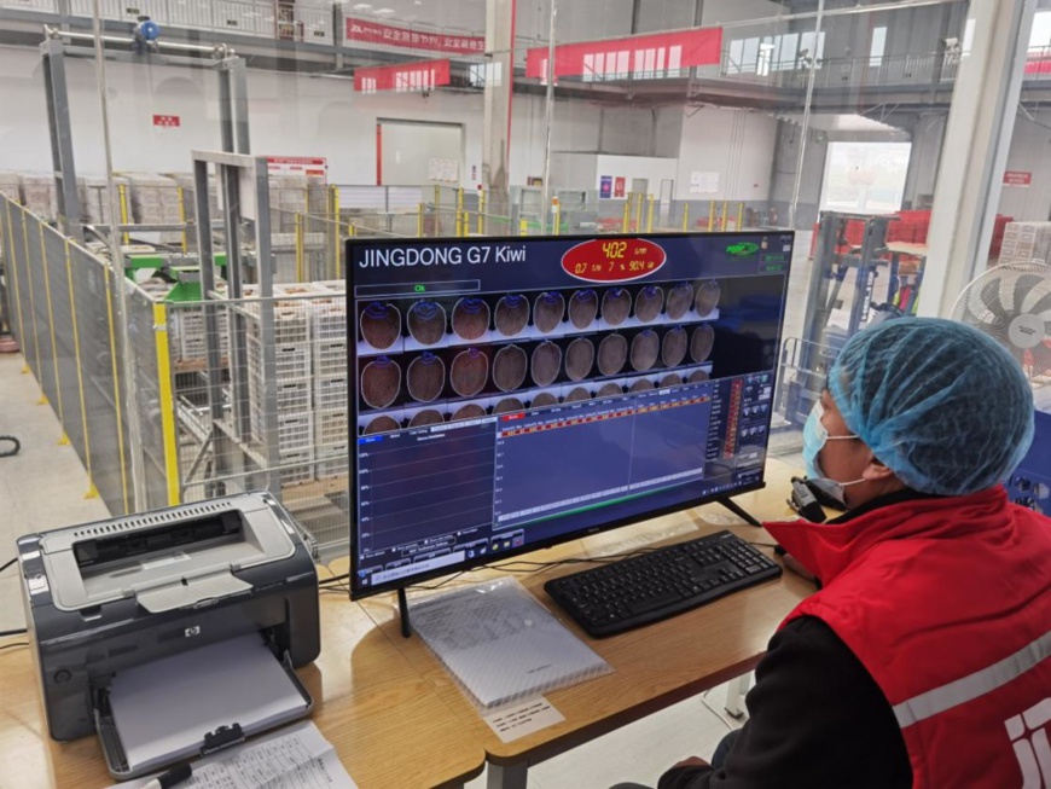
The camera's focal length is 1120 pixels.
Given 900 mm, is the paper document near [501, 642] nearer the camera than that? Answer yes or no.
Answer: No.
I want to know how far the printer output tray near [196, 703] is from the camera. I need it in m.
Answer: Approximately 1.378 m.
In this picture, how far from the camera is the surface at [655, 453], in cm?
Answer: Approximately 178.8 cm.
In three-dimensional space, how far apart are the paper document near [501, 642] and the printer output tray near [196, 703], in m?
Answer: Approximately 0.423 m.
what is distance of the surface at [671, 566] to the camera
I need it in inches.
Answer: Approximately 70.2 in.
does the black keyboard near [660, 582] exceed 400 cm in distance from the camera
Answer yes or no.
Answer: No.
